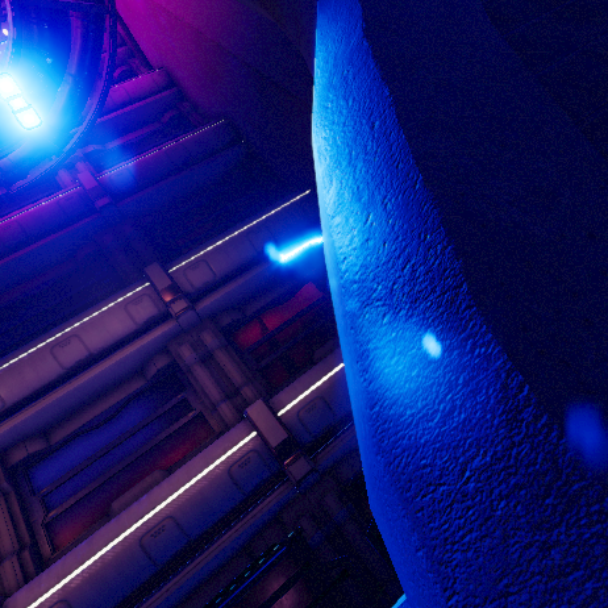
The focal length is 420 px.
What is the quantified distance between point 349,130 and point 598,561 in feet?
4.85

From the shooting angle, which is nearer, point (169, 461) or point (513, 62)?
point (513, 62)

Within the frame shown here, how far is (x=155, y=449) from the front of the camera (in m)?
9.53

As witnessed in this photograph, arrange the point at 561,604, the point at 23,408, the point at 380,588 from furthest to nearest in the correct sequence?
the point at 23,408 > the point at 380,588 > the point at 561,604

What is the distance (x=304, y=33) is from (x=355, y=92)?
2619 millimetres

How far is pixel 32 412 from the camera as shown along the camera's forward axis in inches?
368

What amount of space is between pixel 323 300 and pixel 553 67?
9188 mm

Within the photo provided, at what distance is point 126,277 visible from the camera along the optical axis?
1195 cm

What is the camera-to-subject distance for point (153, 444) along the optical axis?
9.52 meters

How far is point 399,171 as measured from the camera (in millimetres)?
1286

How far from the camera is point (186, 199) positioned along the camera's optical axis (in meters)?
13.8

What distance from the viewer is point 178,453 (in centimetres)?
941

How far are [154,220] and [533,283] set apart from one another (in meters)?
13.5

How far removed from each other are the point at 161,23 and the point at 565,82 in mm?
15734

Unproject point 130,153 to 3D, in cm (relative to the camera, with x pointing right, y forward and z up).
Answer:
(-618, 1573, 548)

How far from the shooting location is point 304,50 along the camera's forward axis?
3.92 metres

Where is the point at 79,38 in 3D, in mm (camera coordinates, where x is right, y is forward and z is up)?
(-6093, 11961, 7302)

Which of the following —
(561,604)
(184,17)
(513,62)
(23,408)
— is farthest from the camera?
(184,17)

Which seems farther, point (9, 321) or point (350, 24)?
point (9, 321)

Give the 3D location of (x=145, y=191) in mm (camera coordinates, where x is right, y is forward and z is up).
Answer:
(-4653, 12934, 3375)

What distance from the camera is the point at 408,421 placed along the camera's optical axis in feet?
3.35

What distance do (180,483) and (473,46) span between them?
26.3ft
